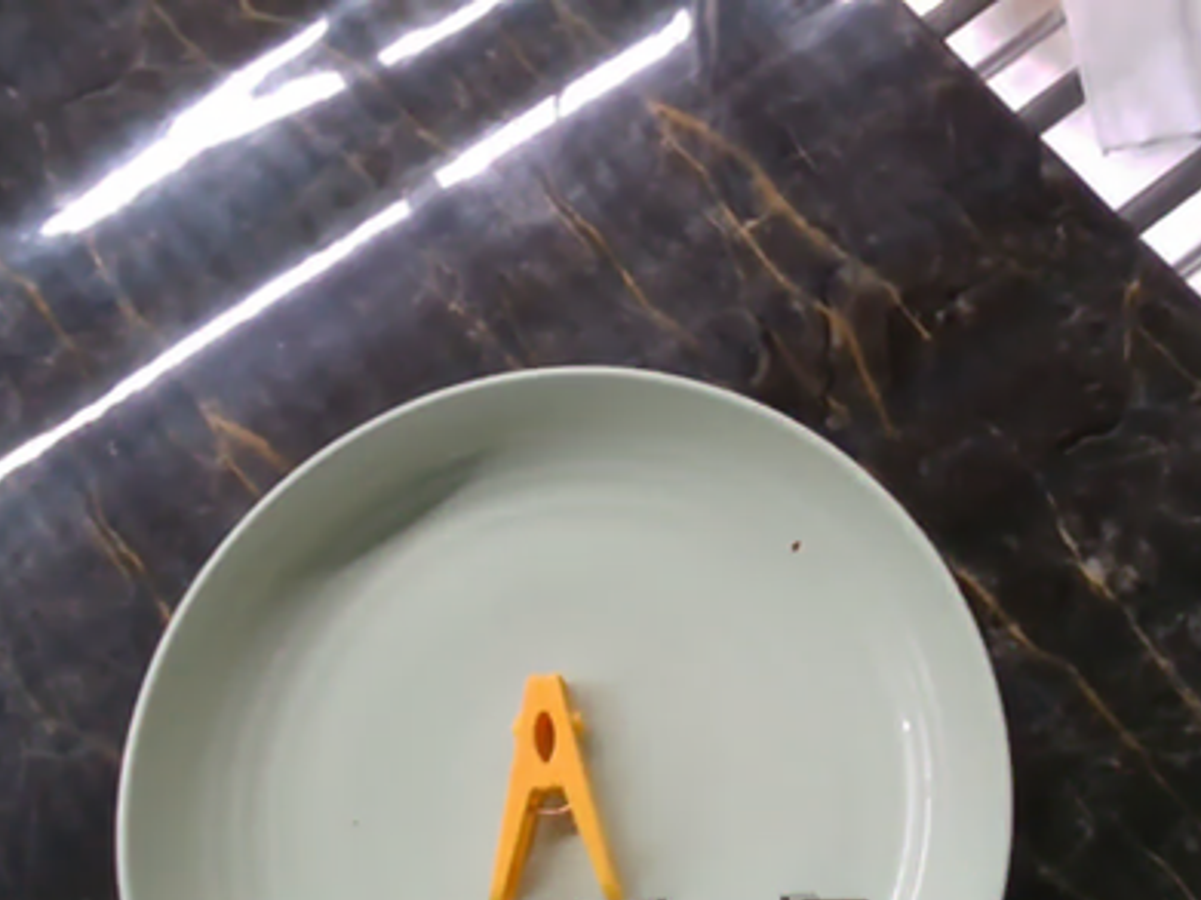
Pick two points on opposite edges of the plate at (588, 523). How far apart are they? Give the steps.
Physical size ≈ 19.2 cm
Opposite edges: (121, 785), (966, 611)
Apparent size = sqrt((966 - 121)^2 + (785 - 611)^2) = 863 px
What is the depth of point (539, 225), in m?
0.378
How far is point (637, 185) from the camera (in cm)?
38.0
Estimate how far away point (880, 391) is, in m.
0.359
